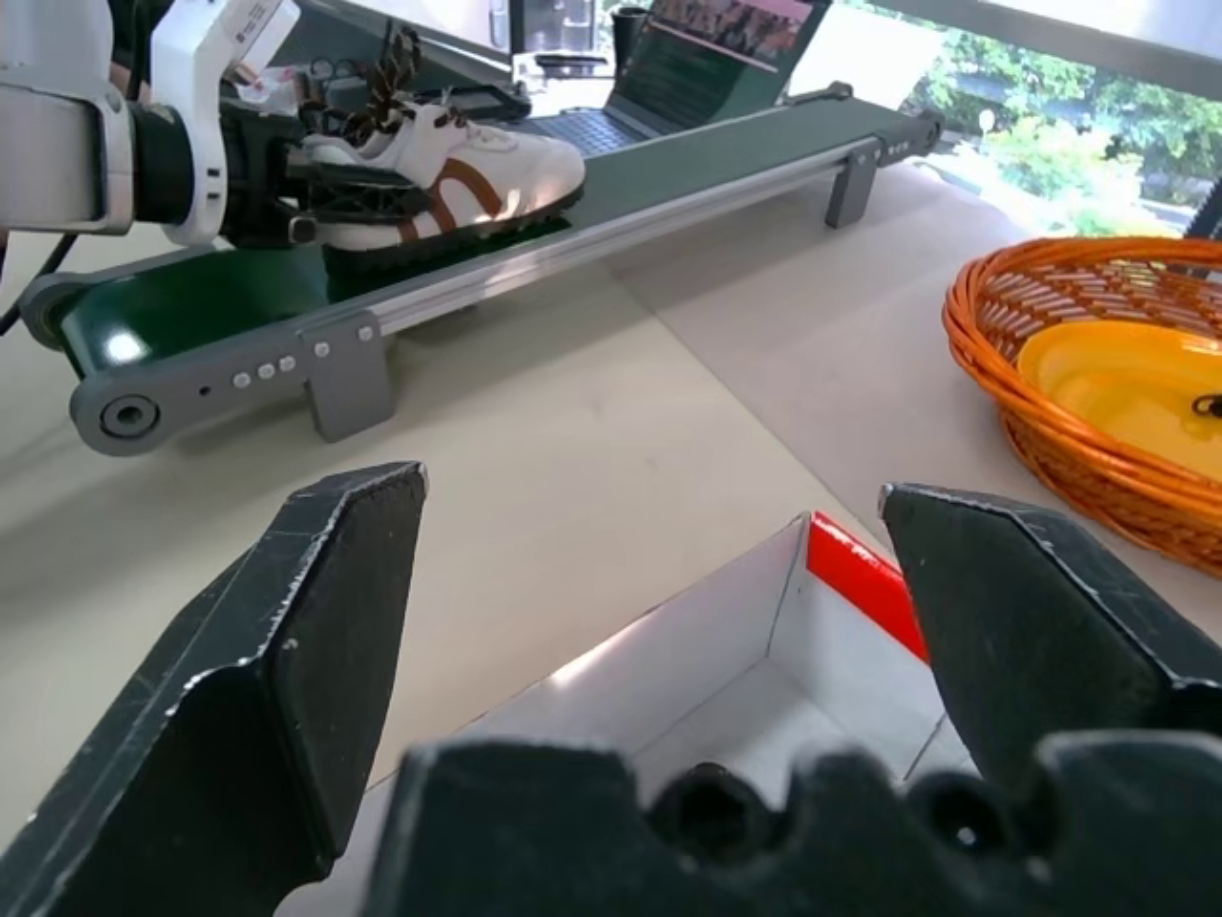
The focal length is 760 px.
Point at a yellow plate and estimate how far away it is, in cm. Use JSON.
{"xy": [1131, 377], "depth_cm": 42.0}
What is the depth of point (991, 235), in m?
0.618
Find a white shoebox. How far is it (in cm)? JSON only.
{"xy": [787, 658], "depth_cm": 29.5}
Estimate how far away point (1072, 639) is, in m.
0.067
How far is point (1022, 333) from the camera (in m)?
0.450
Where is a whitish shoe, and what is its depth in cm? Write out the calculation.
Position in the image: (493, 180)
Edge pixels: (425, 106), (463, 242)
Span in the image = √((463 - 425)² + (242 - 106)²) = 141 px
Actual span ≈ 6.6 cm
Distance = focal length × actual span / span in the image = 760 × 6.6 / 141 = 35.6 cm
